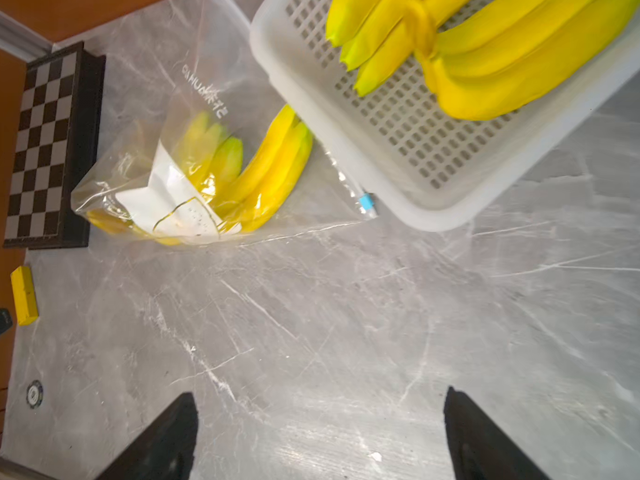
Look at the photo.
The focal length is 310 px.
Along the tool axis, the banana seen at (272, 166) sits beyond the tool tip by 11 inches.
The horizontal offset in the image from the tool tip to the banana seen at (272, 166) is 2 inches to the left.
